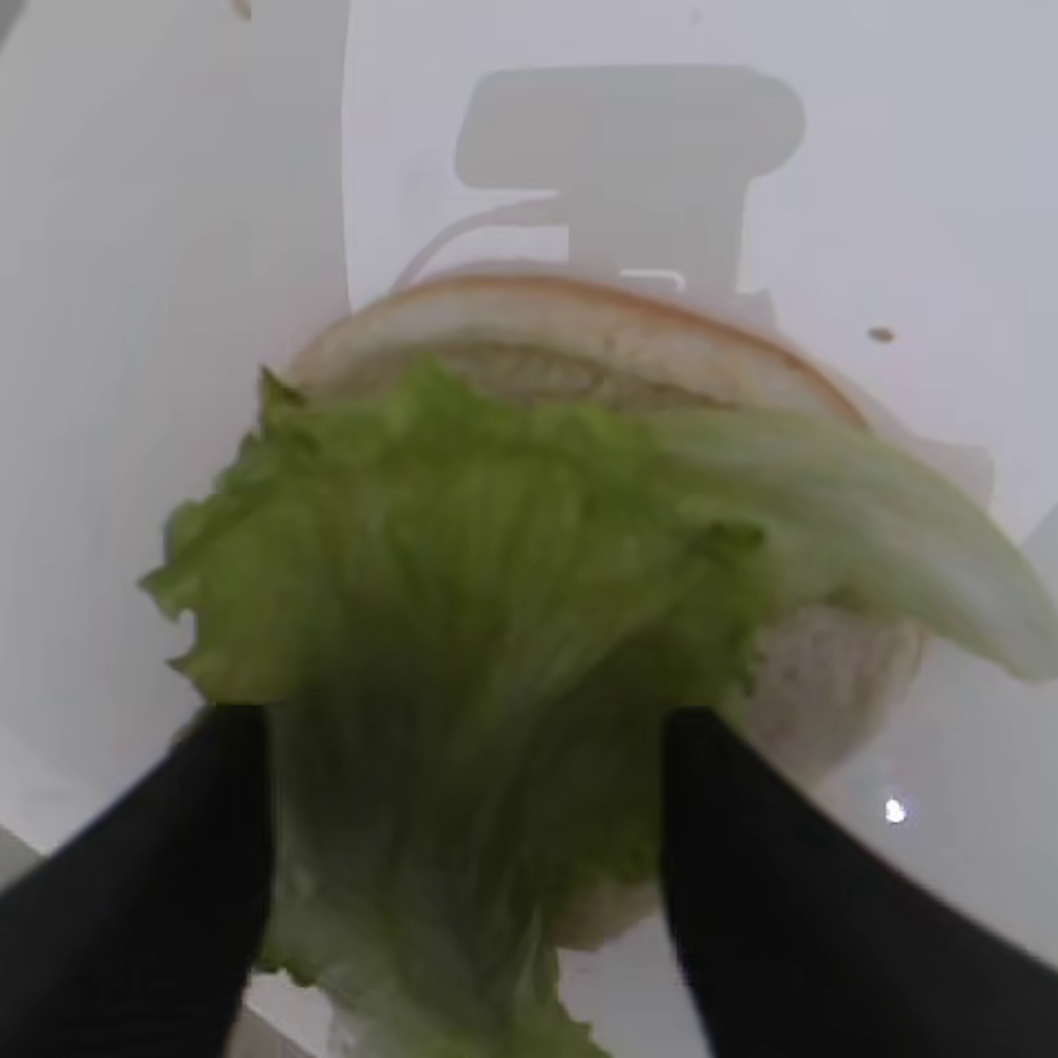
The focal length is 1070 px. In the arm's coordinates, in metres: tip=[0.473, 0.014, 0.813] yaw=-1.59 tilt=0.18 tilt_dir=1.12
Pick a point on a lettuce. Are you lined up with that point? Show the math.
Lettuce: at (470, 594)
Spot straight below the gripper: (467, 793)
Offset right in the picture ~ 0.001 m
Offset up in the picture ~ 0.026 m
Picture right, in the arm's axes = (cos(yaw), sin(yaw)) = (cos(-1.59), sin(-1.59)) = (-0.019, -1.000)
Picture up, in the arm's axes = (-sin(yaw), cos(yaw)) = (1.000, -0.019)
Move = offset right * picture right + offset up * picture up = 0.001 * (-0.019, -1.000) + 0.026 * (1.000, -0.019) = (0.026, -0.001) m
Goal = tip + move = (0.473, 0.014) + (0.026, -0.001) = (0.499, 0.013) m
Length of the move = sqrt(0.026**2 + (-0.001)**2) = 0.026 m
Lined up (within 0.02 m)? 0.026 >= 0.02, so no
